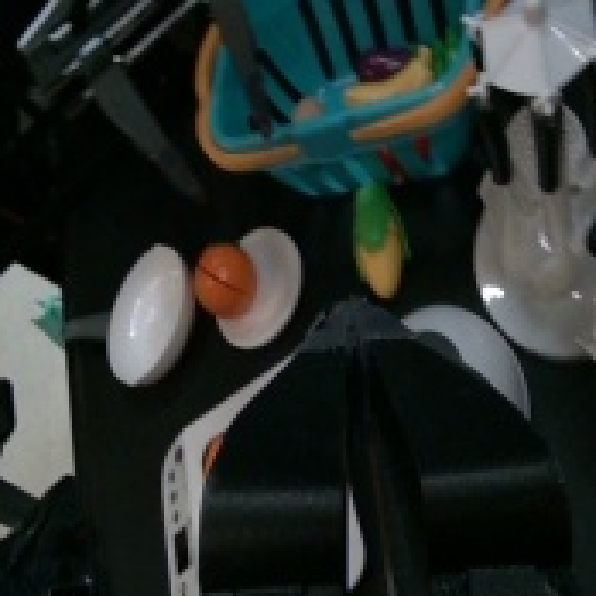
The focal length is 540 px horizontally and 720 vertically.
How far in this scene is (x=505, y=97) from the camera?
27.6cm

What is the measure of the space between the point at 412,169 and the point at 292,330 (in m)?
0.16

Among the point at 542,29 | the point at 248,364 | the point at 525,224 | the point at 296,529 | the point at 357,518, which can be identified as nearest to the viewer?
the point at 296,529

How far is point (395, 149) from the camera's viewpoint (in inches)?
16.94

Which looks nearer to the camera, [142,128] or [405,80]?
[142,128]

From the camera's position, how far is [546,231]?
1.112ft

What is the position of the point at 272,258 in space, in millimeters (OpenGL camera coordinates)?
(-25, 30, -544)

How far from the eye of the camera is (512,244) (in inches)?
14.20

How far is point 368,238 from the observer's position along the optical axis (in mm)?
453

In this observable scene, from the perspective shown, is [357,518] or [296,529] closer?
[296,529]

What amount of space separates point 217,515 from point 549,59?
253mm

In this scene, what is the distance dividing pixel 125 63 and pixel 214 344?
0.868ft

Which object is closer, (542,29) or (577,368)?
(542,29)

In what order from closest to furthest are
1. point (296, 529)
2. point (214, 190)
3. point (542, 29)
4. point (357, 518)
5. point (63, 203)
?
point (296, 529) → point (542, 29) → point (357, 518) → point (214, 190) → point (63, 203)

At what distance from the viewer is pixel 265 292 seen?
533mm

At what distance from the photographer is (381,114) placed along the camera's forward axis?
0.38 meters

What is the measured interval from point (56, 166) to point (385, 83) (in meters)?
0.57

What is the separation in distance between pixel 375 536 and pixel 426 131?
229mm

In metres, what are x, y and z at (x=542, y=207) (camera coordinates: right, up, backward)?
(0.152, 0.042, -0.324)

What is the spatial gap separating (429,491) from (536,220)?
0.30m

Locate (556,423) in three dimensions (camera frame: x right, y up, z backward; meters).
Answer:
(0.185, -0.067, -0.377)

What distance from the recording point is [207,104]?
1.525 feet

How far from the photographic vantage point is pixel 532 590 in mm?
70
